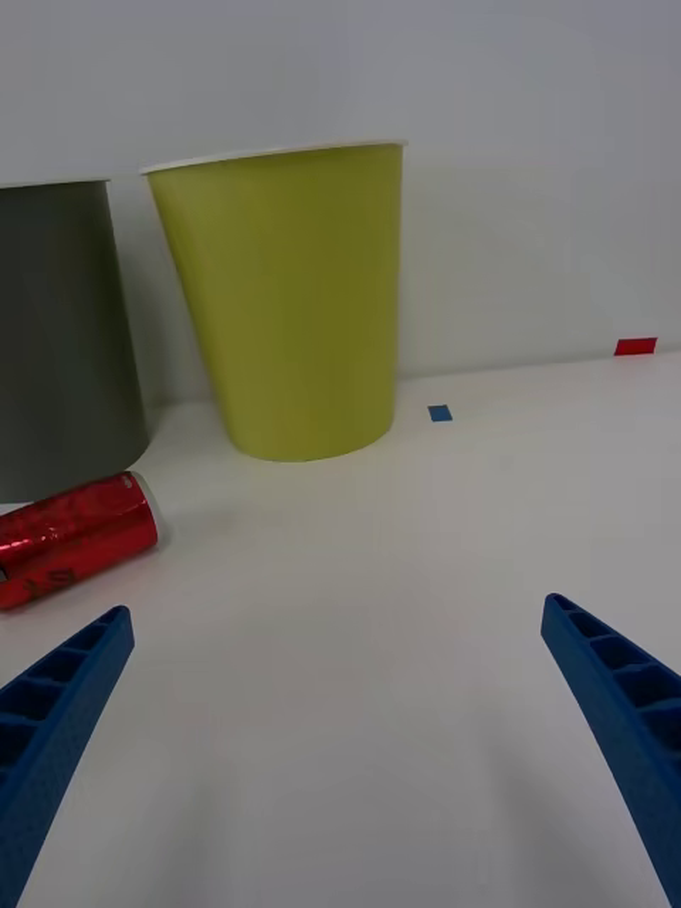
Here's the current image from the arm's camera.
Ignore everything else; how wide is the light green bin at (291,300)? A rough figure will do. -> 167 mm
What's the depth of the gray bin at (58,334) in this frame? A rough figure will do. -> 405 mm
